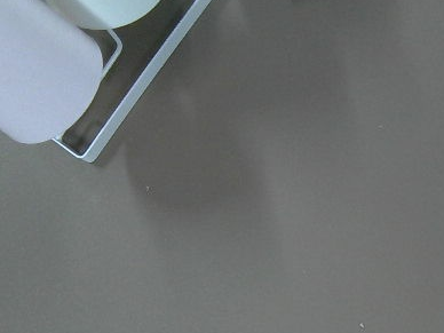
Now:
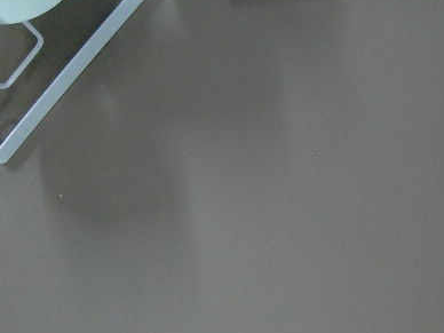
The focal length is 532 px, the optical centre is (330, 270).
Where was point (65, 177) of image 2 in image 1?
[151, 170]
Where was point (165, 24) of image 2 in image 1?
[232, 22]
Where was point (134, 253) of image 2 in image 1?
[220, 235]
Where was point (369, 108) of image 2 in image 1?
[427, 84]
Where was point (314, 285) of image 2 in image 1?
[388, 251]
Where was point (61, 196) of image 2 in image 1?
[148, 187]
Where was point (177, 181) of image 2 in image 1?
[255, 165]
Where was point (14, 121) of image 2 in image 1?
[99, 122]
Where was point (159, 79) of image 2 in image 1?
[231, 73]
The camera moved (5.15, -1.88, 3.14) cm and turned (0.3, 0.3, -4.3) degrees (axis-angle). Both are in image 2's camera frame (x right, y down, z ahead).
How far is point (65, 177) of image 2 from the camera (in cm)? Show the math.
In image 1: (151, 170)
Lens distortion: small
Corrected for the turn = (151, 170) rotated by (-0.3, -0.3, 4.3) degrees = (156, 159)
Parallax in x = 156 - 65 = 91 px
Pixels from centre = 156 - 330 = -174 px
Depth = (focal length · move right - pixels from centre · move ahead) / parallax = (532 · 5.15 - (-174) · 3.14) / 91 = (2739.8 - (-546.36)) / 91 = 3286.16 / 91 = 36.1 cm
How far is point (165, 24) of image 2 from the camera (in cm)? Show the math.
In image 1: (232, 22)
Lens distortion: small
Corrected for the turn = (232, 22) rotated by (-0.3, -0.3, 4.3) degrees = (248, 18)
Parallax in x = 248 - 165 = 83 px
Pixels from centre = 248 - 330 = -82 px
Depth = (focal length · move right - pixels from centre · move ahead) / parallax = (532 · 5.15 - (-82) · 3.14) / 83 = (2739.8 - (-257.48)) / 83 = 2997.28 / 83 = 36.1 cm
